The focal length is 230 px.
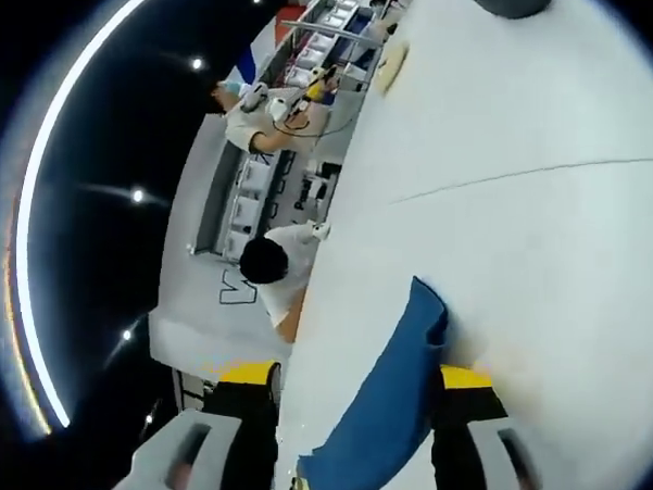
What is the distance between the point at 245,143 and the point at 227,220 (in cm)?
170.1

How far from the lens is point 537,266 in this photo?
0.068 meters

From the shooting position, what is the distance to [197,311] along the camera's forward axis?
97.32 inches

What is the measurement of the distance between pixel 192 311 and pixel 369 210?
2.874 metres

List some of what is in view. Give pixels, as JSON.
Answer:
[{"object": "blue sleeve", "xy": [384, 410]}]

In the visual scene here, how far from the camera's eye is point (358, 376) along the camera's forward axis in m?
0.220

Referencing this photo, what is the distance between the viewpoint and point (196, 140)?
2.392m

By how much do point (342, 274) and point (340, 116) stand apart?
957 mm

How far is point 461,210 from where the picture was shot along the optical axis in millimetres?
136

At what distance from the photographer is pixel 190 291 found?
97.61 inches

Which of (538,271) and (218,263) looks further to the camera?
(218,263)

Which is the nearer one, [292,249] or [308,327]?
[308,327]

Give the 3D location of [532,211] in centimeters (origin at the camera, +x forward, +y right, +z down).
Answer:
(7.6, 9.7, -1.8)

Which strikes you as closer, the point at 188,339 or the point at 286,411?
the point at 286,411

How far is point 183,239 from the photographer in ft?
8.041

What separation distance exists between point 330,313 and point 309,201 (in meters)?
2.338

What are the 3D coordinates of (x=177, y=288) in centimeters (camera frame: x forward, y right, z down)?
(244.0, -190.6, 51.1)

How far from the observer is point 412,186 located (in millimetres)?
225
